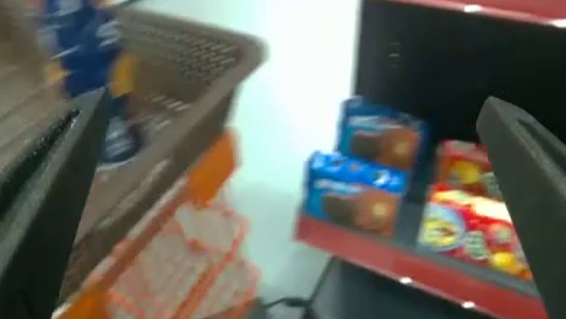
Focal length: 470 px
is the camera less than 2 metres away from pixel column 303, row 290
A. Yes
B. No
A
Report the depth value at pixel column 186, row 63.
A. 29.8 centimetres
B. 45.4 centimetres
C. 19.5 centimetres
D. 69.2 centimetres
B
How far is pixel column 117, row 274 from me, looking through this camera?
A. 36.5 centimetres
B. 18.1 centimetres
A
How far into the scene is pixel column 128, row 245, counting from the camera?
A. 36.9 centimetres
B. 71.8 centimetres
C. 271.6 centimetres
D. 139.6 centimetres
A
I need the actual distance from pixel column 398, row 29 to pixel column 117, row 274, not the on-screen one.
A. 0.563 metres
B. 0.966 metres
A
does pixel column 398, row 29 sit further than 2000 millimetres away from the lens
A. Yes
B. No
B
